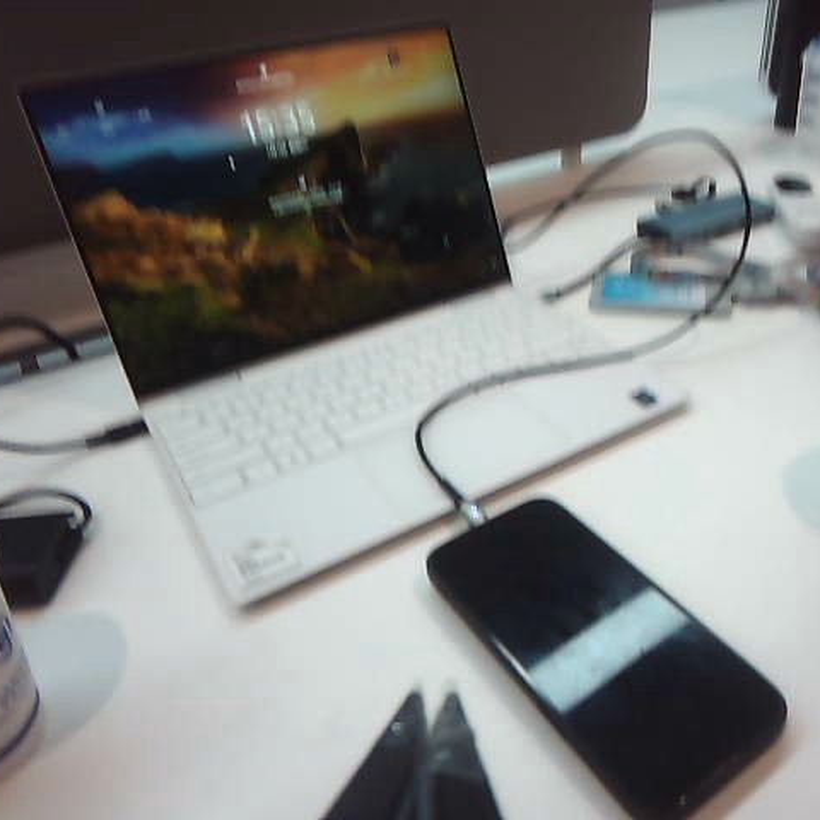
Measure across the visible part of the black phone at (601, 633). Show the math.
Actual size: about 16.0 cm
Endpoints: (501, 516), (726, 779)
Apparent size = sqrt((726 - 501)^2 + (779 - 516)^2) = 346 px
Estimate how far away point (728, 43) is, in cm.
143.1
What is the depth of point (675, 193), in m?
0.793
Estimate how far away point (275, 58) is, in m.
0.528
